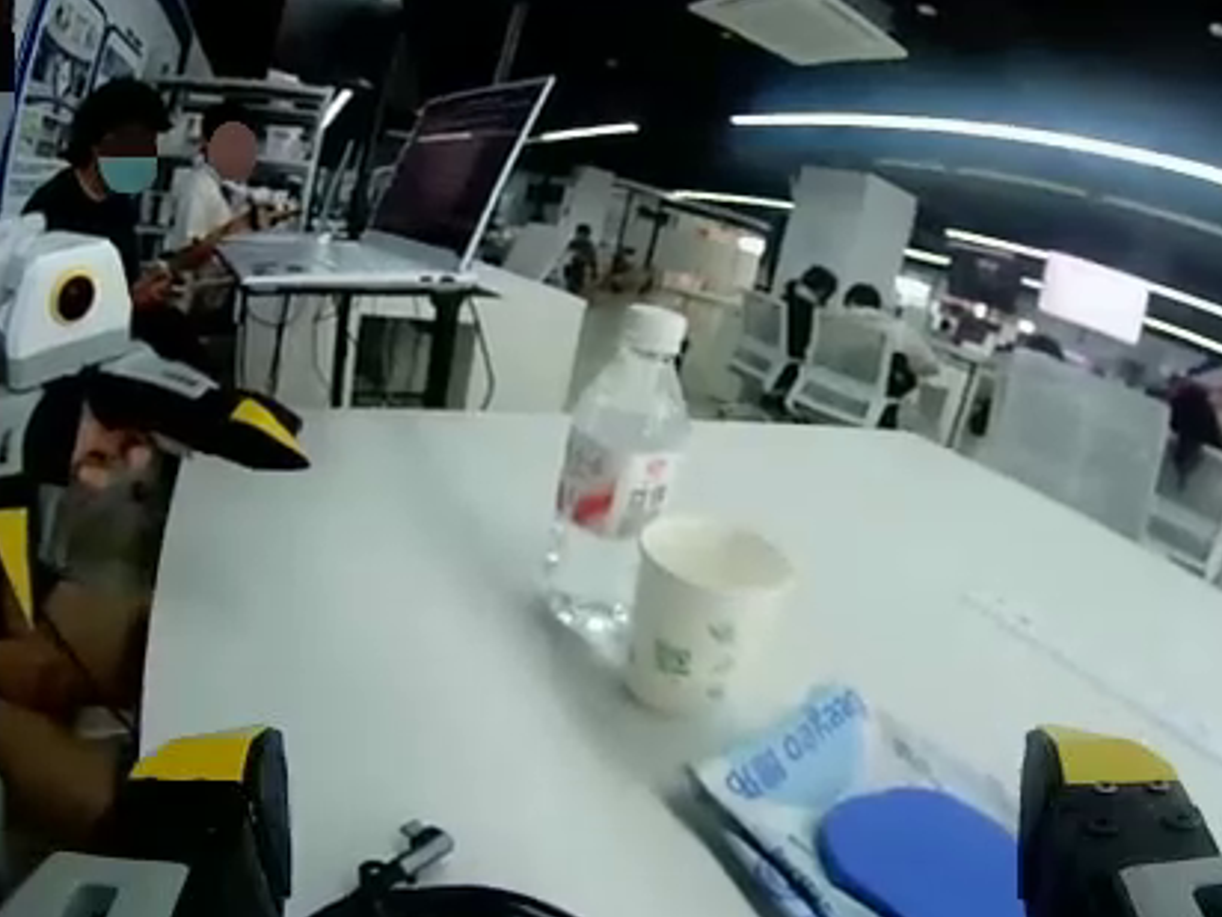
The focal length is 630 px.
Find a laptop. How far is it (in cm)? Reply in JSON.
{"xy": [428, 224], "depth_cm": 70.4}
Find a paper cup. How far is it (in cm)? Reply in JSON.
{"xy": [713, 580], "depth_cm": 26.3}
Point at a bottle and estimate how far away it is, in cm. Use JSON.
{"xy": [627, 440], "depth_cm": 30.7}
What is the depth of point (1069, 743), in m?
0.085
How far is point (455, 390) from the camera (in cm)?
204.2
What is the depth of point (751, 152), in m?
5.049
